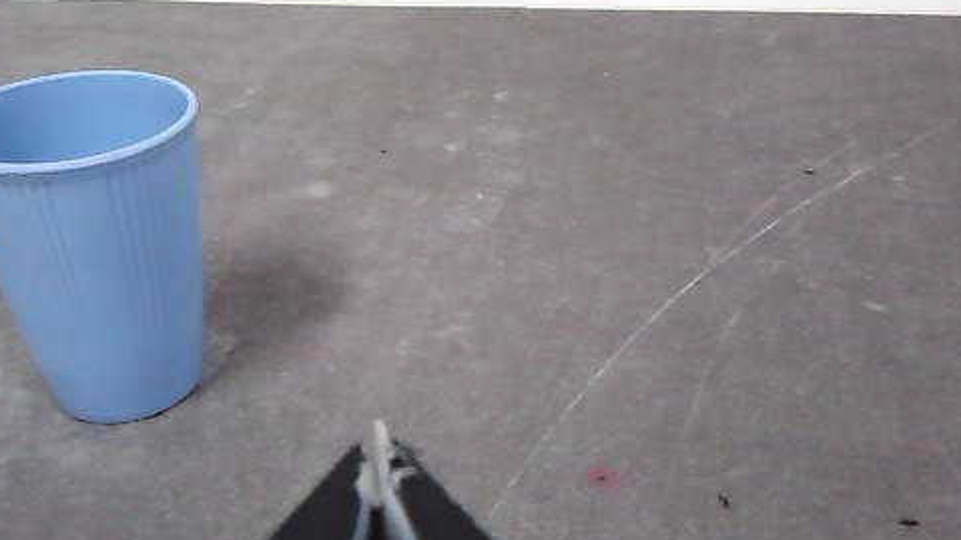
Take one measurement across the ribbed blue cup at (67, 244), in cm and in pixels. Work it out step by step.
Real size ≈ 12.0 cm
Endpoints: (61, 76), (75, 417)
Size in pixels = √((75 − 61)² + (417 − 76)²) = 341 px
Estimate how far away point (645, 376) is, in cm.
33.8
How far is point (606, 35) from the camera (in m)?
0.669
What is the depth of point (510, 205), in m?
0.456
